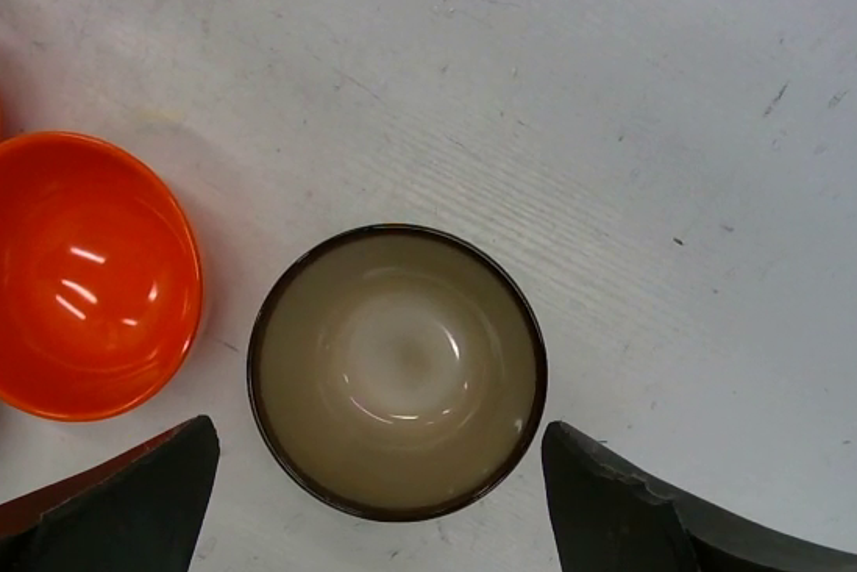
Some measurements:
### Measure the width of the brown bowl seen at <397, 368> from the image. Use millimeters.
Somewhere near 112 millimeters.

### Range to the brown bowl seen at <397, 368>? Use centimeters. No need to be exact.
I'd estimate 28 centimeters.

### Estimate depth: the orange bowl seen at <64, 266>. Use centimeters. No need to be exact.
Estimated at 27 centimeters.

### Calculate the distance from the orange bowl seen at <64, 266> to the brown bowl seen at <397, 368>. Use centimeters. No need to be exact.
Looks like 15 centimeters.

